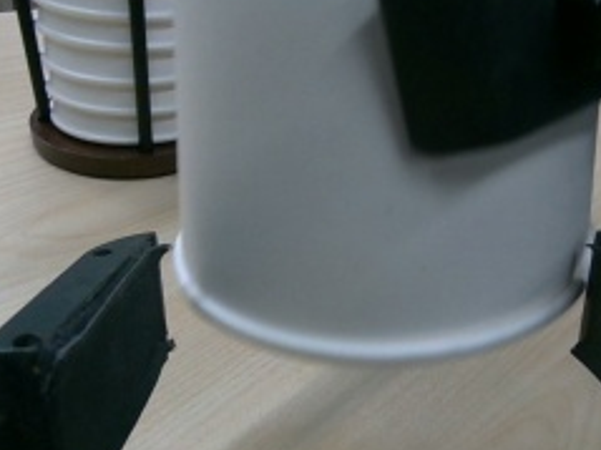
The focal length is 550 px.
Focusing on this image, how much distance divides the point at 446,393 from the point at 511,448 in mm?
26

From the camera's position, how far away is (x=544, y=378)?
0.188 m

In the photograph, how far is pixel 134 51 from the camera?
24.5 cm

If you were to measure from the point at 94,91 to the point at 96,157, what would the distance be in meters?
0.031

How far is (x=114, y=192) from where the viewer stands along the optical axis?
26.7 centimetres

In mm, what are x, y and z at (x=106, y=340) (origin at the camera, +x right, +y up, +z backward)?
(-27, -16, -77)

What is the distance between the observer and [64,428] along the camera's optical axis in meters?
0.068

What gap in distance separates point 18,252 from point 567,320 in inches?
8.73

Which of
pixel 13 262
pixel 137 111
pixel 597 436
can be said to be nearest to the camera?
pixel 597 436

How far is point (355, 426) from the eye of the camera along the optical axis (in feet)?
0.551

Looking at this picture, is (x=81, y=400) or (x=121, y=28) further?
(x=121, y=28)

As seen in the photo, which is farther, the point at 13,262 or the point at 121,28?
the point at 121,28

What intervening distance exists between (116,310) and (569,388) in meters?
0.166

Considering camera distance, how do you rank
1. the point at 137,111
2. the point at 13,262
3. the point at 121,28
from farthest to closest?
the point at 137,111 > the point at 121,28 > the point at 13,262

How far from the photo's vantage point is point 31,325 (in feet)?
0.230

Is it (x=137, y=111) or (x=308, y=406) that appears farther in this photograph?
(x=137, y=111)

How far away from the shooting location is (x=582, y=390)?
18.4 cm

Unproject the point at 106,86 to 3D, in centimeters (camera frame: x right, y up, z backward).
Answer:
(-8.9, 6.4, -25.8)

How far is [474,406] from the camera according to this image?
6.98 inches

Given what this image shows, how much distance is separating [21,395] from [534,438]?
0.509ft

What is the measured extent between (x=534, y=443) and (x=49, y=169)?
248mm

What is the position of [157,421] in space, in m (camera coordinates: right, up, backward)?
(-0.043, -0.059, -0.166)

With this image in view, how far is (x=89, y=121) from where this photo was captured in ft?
0.887
